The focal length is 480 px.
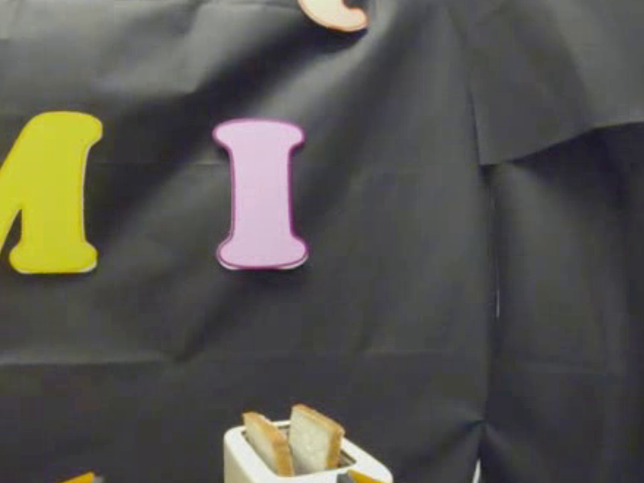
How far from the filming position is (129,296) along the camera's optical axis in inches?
26.92

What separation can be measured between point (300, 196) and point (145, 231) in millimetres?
274

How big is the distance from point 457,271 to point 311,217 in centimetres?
31.1

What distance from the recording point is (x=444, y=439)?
2.751 feet

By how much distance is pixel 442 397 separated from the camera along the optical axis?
0.85 metres

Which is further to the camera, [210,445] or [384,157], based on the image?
[384,157]

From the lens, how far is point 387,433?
80.6 centimetres

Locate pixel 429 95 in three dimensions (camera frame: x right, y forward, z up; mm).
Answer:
(244, 959, 357)

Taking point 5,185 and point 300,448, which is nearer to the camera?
point 300,448

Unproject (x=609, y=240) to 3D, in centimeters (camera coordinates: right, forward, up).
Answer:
(49.5, 69.0, 2.1)

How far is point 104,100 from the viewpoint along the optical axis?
2.292 feet

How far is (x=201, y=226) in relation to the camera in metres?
0.75

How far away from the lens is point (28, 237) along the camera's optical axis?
626 millimetres

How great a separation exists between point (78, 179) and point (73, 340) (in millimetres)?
295

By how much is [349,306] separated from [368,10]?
0.75 m

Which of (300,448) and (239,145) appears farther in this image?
(239,145)

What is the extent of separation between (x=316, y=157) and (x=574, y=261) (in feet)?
1.66

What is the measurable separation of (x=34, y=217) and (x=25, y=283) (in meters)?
0.12

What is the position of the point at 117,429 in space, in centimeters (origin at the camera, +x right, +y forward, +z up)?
(-31.9, 64.2, -34.2)

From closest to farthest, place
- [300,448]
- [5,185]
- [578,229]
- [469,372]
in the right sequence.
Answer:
[300,448]
[5,185]
[578,229]
[469,372]

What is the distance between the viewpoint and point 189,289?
28.48 inches

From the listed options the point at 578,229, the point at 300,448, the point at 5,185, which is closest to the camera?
the point at 300,448

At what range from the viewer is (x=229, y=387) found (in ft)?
2.38
